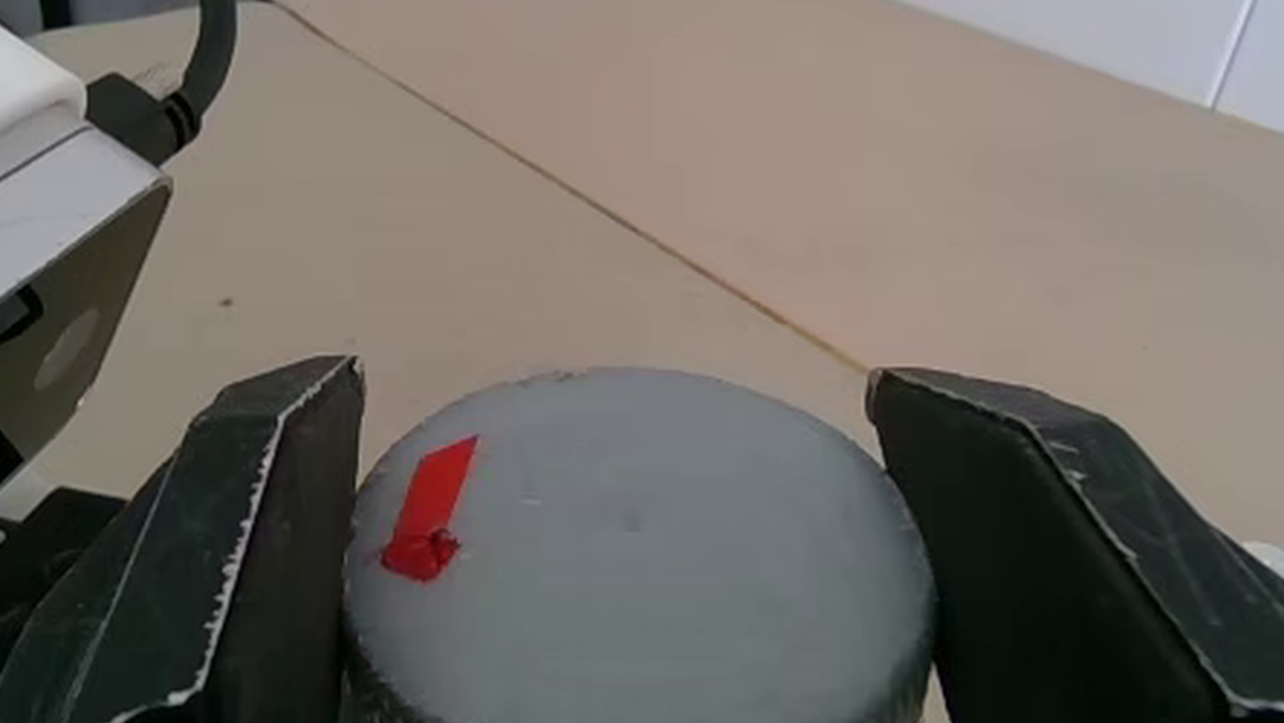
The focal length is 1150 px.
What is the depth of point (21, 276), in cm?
10.7
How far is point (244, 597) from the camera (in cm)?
6.5
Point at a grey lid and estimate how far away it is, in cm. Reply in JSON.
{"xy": [678, 611], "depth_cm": 8.0}
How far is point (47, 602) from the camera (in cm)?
6.6
